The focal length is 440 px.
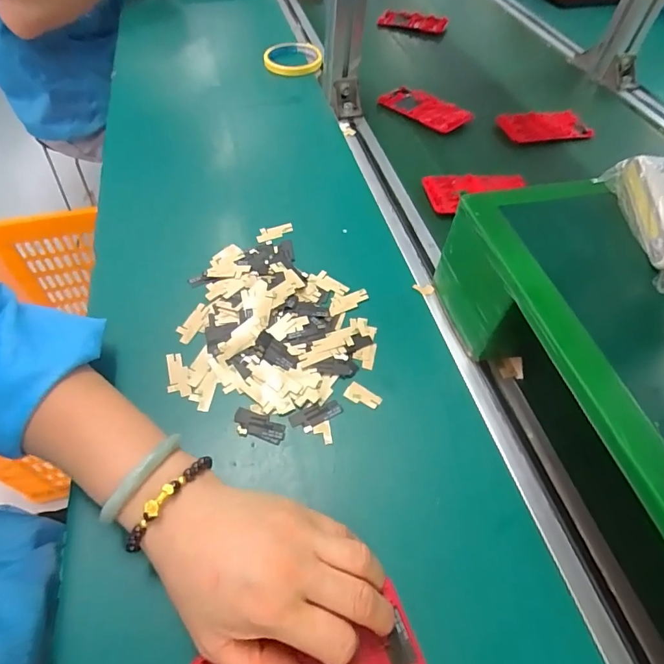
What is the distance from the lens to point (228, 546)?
24.6 centimetres

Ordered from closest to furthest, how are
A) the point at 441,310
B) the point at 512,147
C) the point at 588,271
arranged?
the point at 588,271 < the point at 441,310 < the point at 512,147

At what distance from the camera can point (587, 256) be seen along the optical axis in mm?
325

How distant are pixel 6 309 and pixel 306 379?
0.225 meters

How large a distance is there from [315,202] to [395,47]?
1.002 ft

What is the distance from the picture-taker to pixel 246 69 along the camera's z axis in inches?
26.43

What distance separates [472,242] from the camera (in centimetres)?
34.0

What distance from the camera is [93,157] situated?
95.2cm

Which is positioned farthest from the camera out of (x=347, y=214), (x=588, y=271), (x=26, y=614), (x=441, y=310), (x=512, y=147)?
(x=347, y=214)

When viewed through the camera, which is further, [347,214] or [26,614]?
[347,214]

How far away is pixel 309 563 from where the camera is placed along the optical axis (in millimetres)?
247

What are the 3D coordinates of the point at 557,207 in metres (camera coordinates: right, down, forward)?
(0.168, -0.095, 0.334)

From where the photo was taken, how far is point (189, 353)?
37.2 cm

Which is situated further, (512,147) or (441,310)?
(512,147)

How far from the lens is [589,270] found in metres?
0.324

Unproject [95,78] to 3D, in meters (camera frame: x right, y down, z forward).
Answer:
(-0.460, -0.493, 0.795)

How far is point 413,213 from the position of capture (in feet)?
1.567

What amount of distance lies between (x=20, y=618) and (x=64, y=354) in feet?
0.482

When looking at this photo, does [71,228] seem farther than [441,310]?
Yes

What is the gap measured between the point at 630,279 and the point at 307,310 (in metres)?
0.243

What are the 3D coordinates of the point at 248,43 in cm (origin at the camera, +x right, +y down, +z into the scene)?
(-13.9, -47.8, 68.2)

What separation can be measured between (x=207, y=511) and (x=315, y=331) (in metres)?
0.172

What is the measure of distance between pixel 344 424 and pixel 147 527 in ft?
0.499
